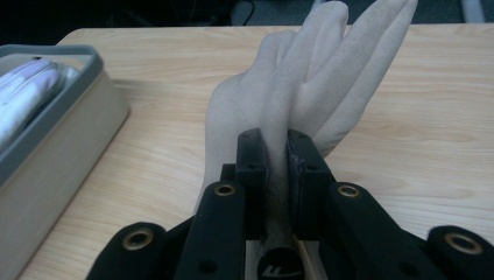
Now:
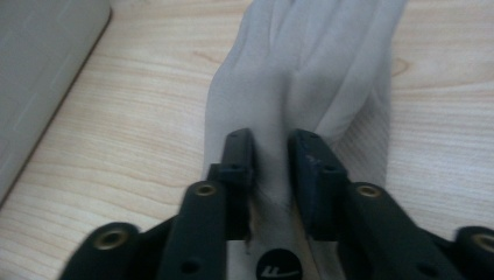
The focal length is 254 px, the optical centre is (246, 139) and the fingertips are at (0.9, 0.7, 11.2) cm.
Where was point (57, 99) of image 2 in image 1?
[86, 173]
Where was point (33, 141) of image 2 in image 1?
[66, 202]
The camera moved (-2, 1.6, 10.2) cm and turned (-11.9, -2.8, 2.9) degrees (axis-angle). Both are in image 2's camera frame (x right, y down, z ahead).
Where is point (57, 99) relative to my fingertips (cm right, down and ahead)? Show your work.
Same point in image 1: (86, 173)
Lens distortion: small
Corrected for the turn = (86, 173) rotated by (11.9, 2.8, -2.9) degrees = (105, 127)
Parallax in x = 105 - 57 = 48 px
Pixels from centre = 105 - 246 = -141 px
Depth = (focal length * move right - pixels from centre * move ahead) / parallax = (254 * (-2) - (-141) * 10.2) / 48 = (-508 - (-1438.2)) / 48 = 930.2 / 48 = 19.4 cm
Right of the camera: about -14.6 cm
Down from the camera: about -3.1 cm
Offset = (right, down, depth) - fingertips = (-14.6, -3.1, 19.4) - (0.9, 0.7, 11.2) = (-15.5, -3.8, 8.2) cm
Between the fingers? no
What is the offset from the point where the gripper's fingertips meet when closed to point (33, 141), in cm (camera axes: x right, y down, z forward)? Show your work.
Same point in image 1: (66, 202)
Lens distortion: small
Corrected for the turn = (66, 202) rotated by (11.9, 2.8, -2.9) degrees = (91, 155)
Parallax in x = 91 - 33 = 58 px
Pixels from centre = 91 - 246 = -155 px
Depth = (focal length * move right - pixels from centre * move ahead) / parallax = (254 * (-2) - (-155) * 10.2) / 58 = (-508 - (-1581)) / 58 = 1073 / 58 = 18.5 cm
Right of the camera: about -15.7 cm
Down from the camera: about 0.2 cm
Offset = (right, down, depth) - fingertips = (-15.7, 0.2, 18.5) - (0.9, 0.7, 11.2) = (-16.6, -0.5, 7.3) cm
Between the fingers? no
